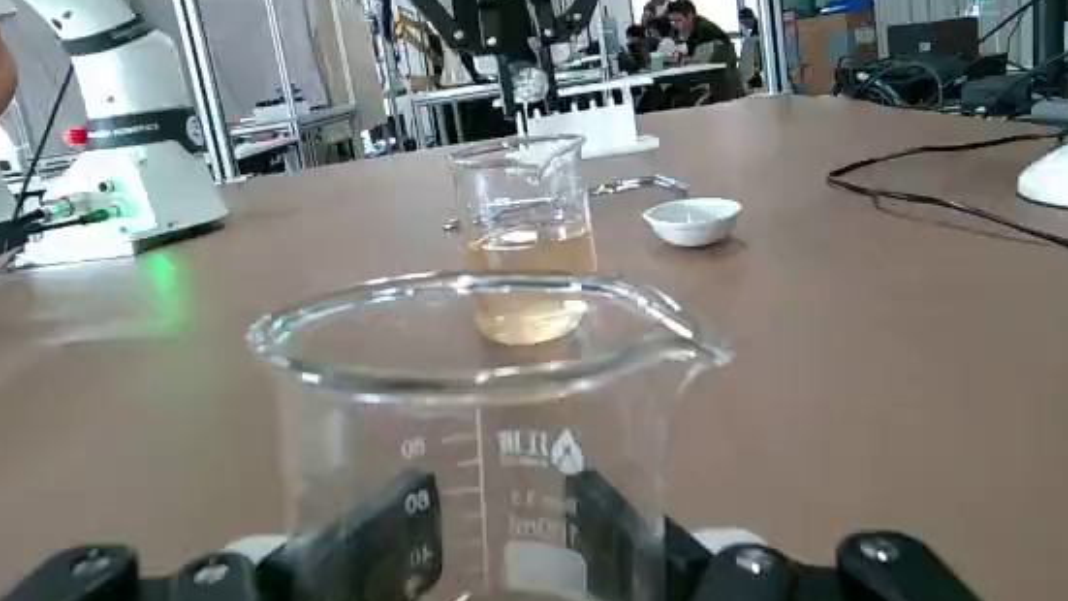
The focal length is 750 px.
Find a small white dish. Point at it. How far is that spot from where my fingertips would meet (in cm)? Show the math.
Where the fingertips would meet: at (512, 473), depth ~ 15.6 cm
Small white dish: at (694, 221), depth ~ 50.3 cm
Forward = object depth - fingertip depth = 50.3 - 15.6 = 34.7 cm
Right of the fingertips ~ 10.3 cm
Down from the fingertips ~ -4.7 cm
Distance = sqrt(forward**2 + right**2 + down**2) = sqrt(34.7**2 + 10.3**2 + (-4.7)**2) = 36.5 cm
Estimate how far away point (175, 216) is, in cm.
86.8
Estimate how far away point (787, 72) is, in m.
1.535
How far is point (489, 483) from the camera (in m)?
0.122
